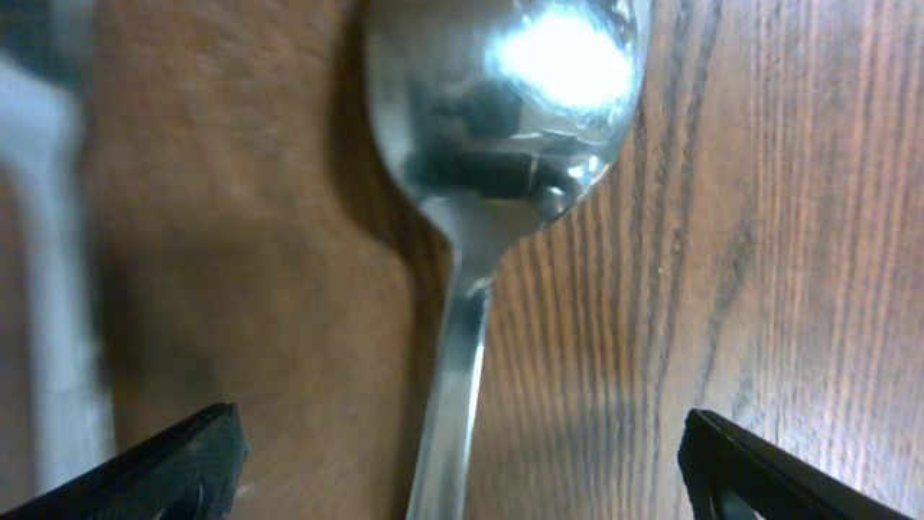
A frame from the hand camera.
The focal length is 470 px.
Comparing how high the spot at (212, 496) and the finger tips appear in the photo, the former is lower.
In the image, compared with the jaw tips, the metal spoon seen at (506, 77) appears higher.
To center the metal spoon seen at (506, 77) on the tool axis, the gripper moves 0.008 m right and 0.066 m up.
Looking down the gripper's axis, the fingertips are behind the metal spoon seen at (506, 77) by 0.006 m.
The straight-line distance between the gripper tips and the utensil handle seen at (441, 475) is 0.019 m.
